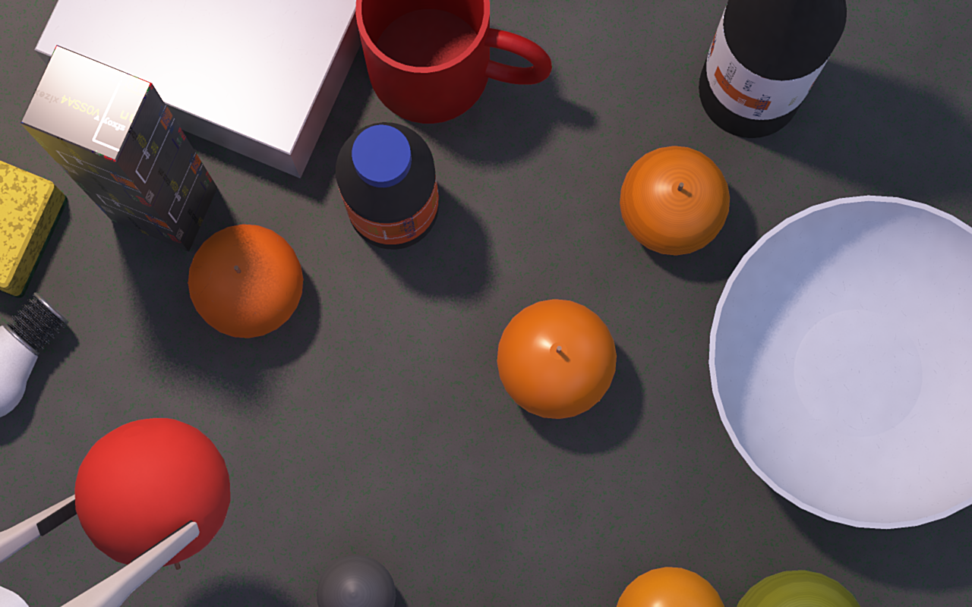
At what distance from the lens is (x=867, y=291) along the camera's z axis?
1051 mm

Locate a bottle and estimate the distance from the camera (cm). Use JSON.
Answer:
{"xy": [388, 185], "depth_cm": 95.7}

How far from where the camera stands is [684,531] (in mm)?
1034

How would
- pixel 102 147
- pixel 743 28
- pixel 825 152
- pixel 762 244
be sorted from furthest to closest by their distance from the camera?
1. pixel 825 152
2. pixel 762 244
3. pixel 743 28
4. pixel 102 147

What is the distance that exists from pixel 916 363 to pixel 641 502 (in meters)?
0.17

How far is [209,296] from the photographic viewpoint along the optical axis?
39.55 inches

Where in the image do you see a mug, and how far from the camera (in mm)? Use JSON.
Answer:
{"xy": [436, 45], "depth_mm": 1079}

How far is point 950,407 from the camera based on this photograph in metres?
1.04

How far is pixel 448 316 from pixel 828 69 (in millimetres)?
265

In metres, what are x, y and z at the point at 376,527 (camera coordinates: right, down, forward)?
(-0.061, 0.125, 1.035)

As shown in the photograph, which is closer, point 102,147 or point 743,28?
point 102,147

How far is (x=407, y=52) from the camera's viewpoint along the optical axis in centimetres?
107.8

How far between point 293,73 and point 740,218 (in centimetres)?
26.7

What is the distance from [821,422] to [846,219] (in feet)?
0.38

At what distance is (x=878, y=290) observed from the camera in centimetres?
105.1

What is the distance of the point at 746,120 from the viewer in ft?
3.41

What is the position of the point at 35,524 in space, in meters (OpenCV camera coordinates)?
(-0.218, 0.107, 0.896)

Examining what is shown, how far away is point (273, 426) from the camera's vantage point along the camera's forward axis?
1.04 m

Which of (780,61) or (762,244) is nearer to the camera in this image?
(780,61)
